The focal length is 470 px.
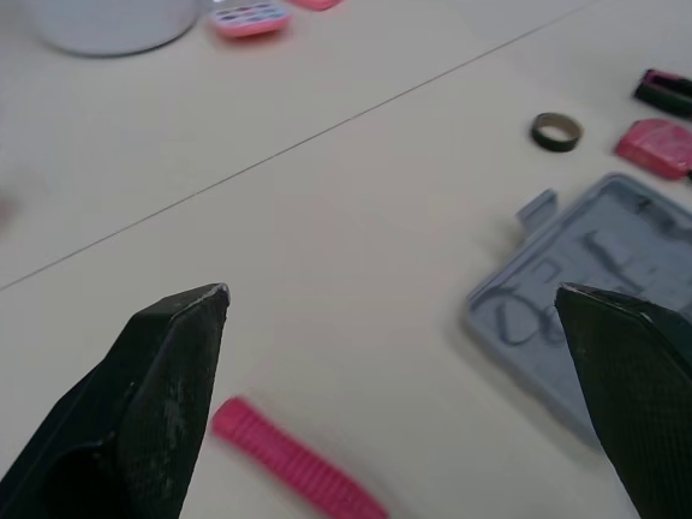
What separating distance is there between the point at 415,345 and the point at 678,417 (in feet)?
0.750

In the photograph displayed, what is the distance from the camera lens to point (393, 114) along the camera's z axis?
0.427 m

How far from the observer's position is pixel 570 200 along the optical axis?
36.5 centimetres

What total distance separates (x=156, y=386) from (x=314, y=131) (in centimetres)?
37.1

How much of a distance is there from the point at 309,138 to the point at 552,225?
0.686 feet

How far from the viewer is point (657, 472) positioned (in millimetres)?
69

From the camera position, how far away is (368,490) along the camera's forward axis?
0.246 m

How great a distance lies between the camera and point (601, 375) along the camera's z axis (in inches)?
3.33

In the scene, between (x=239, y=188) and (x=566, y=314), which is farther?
(x=239, y=188)

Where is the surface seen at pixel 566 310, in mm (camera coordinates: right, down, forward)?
(46, 11, 98)

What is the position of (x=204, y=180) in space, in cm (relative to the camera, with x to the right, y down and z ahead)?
(-11.2, -6.3, 37.9)

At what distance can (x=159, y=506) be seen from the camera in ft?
0.219

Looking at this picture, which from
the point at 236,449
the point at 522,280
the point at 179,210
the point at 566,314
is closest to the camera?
the point at 566,314

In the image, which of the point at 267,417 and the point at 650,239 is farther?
the point at 650,239

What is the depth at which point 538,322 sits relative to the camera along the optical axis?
29.2 centimetres

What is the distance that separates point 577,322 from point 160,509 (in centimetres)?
8.0

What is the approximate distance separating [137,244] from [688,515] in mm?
342

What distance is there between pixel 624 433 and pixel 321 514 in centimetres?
19.3

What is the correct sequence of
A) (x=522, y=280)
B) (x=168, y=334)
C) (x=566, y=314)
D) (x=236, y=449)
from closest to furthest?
1. (x=168, y=334)
2. (x=566, y=314)
3. (x=236, y=449)
4. (x=522, y=280)

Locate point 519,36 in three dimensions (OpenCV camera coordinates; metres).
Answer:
(0.191, -0.244, 0.509)

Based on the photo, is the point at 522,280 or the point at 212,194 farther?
the point at 212,194

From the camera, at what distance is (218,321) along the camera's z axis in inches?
3.70

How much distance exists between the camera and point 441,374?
0.281 m
